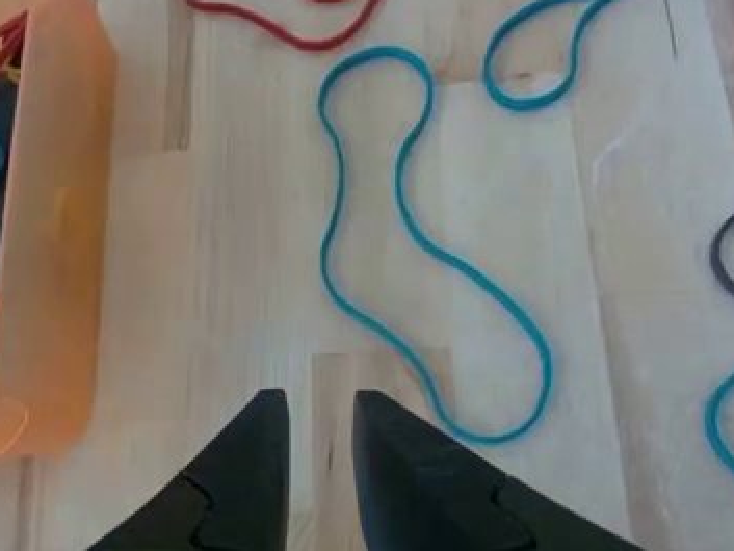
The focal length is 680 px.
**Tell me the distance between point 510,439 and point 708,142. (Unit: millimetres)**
111 millimetres

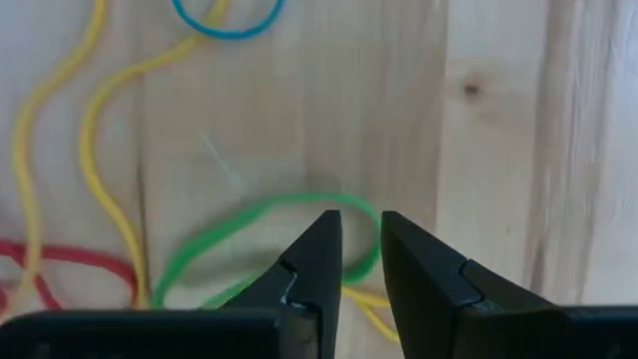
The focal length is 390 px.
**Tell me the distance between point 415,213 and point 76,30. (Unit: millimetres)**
114 millimetres

